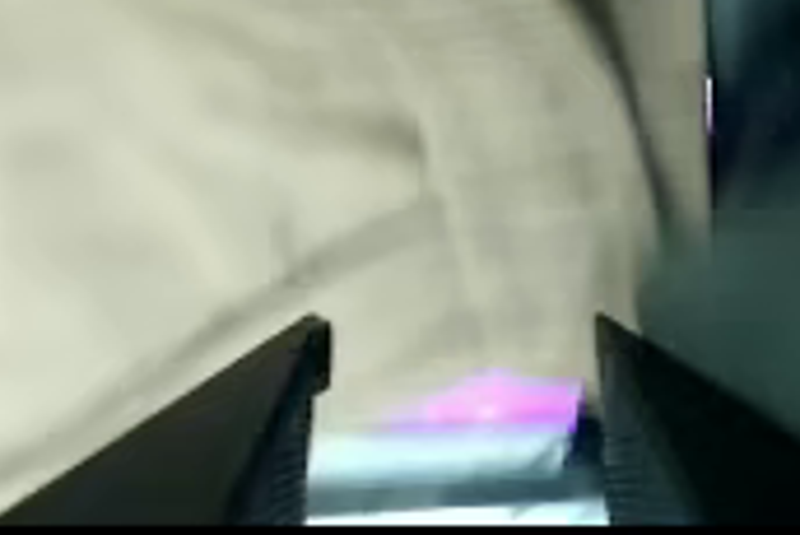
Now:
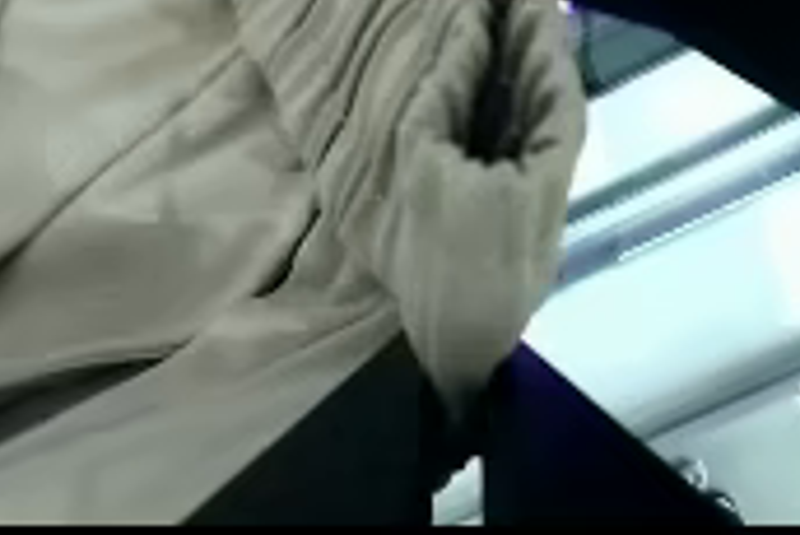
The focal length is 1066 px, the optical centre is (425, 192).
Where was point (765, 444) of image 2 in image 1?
out of view
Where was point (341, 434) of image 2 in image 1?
on the gripper
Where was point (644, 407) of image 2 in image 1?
out of view
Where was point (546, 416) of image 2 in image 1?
on the gripper
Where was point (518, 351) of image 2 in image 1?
on the gripper
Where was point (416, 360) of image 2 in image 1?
on the gripper
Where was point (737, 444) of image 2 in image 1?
out of view
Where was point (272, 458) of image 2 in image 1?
on the gripper
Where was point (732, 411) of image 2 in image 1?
out of view
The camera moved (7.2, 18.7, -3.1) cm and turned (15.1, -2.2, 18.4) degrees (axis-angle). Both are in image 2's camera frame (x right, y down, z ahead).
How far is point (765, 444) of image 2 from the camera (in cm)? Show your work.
Match in image 1: out of view, so can't triangulate
Estimated depth ≈ 35.8 cm
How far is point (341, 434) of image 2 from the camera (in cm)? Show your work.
Match in image 1: it moves with the camera, so can't triangulate
Estimated depth ≈ 12.0 cm
